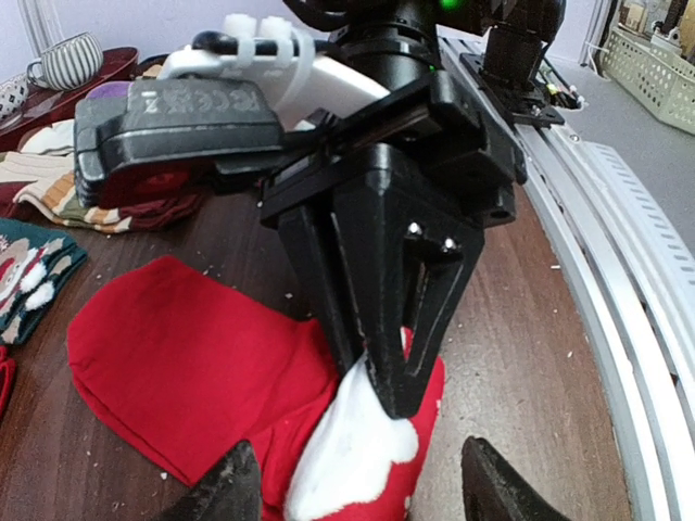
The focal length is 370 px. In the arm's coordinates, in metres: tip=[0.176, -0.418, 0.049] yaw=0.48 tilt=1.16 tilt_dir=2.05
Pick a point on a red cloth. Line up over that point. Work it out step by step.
Red cloth: pixel (189, 368)
Spot straight below the gripper: (360, 461)
Offset right in the image ≈ -0.075 m
Offset up in the image ≈ 0.039 m
Image right, in the arm's axes = (cos(yaw), sin(yaw)) = (cos(0.48), sin(0.48)) = (0.887, 0.462)
Image up, in the arm's axes = (-sin(yaw), cos(yaw)) = (-0.462, 0.887)
Move = offset right × image right + offset up × image up = -0.075 × (0.887, 0.462) + 0.039 × (-0.462, 0.887) = (-0.085, 0.000) m
Target = tip + move = (0.176, -0.418) + (-0.085, 0.000) = (0.091, -0.418) m
Length of the move = √((-0.085)² + 0.000²) = 0.085 m
Lined up before moving (within 0.02 m)? 0.085 ≥ 0.02, so no
